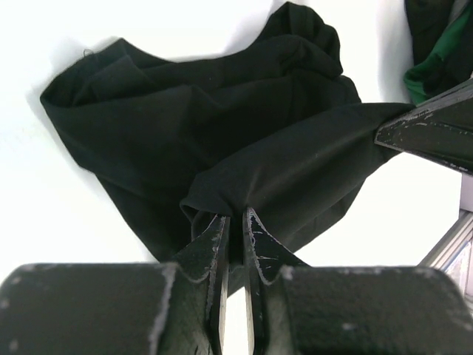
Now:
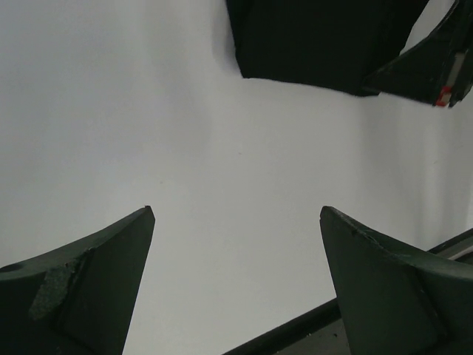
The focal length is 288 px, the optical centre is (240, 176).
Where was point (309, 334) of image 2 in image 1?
out of view
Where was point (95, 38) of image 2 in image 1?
out of view
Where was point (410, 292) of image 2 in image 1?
on the gripper
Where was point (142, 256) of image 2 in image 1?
on the gripper
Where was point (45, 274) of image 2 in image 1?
on the gripper
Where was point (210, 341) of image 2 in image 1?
out of view
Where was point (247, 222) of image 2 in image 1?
out of view
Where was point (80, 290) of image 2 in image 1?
on the gripper
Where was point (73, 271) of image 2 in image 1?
on the gripper
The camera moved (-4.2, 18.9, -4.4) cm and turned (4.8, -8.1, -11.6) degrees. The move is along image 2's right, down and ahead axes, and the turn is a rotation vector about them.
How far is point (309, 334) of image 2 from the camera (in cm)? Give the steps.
Same point in image 1: out of view, so can't triangulate
Estimated depth ≈ 42.5 cm
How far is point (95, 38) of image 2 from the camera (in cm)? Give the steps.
Same point in image 1: out of view, so can't triangulate
Estimated depth ≈ 22.7 cm
